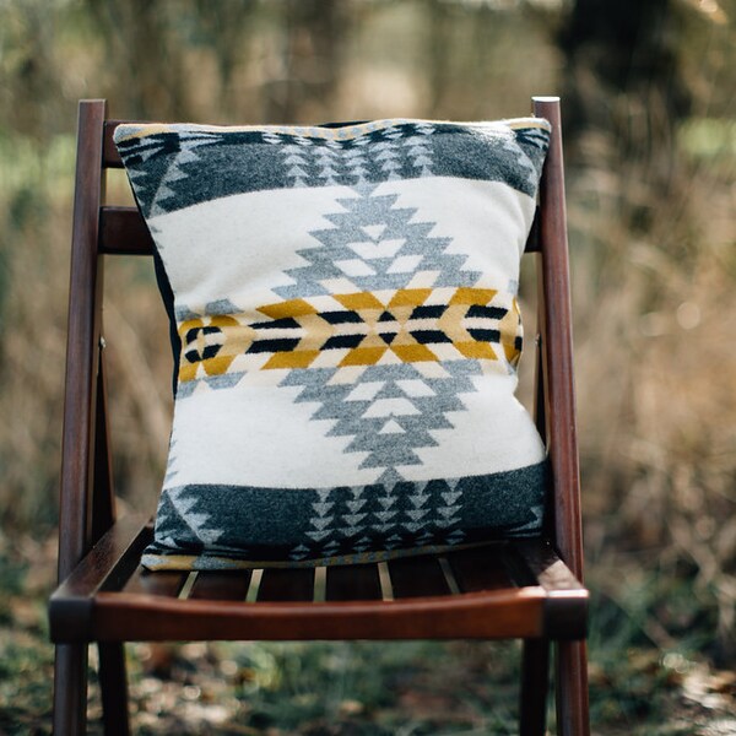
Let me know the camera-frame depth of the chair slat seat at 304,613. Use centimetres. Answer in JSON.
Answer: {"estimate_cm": 112.1}
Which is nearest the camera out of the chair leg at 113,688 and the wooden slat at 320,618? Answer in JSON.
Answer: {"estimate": "wooden slat"}
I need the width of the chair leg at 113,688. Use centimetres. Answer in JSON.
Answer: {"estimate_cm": 2.8}
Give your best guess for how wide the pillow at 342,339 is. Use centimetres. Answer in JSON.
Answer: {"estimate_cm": 38.7}
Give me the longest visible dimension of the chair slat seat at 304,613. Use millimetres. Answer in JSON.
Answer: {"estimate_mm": 429}
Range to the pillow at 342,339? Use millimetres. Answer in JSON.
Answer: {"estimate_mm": 1248}
